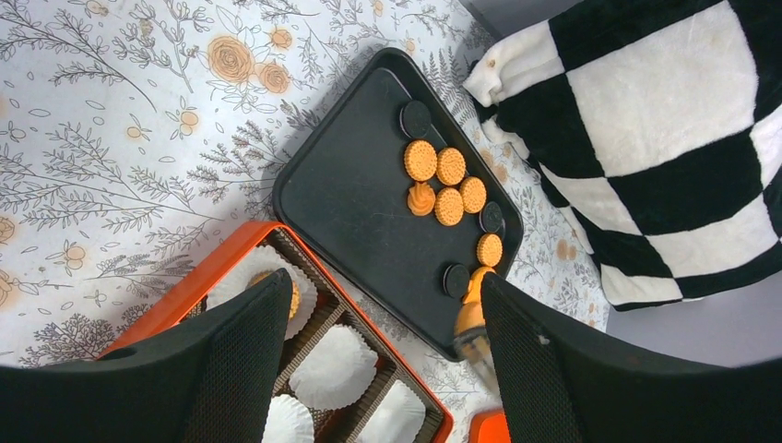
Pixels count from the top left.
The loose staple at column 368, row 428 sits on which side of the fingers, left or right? not visible
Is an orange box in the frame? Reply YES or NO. YES
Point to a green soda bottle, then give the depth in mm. not found
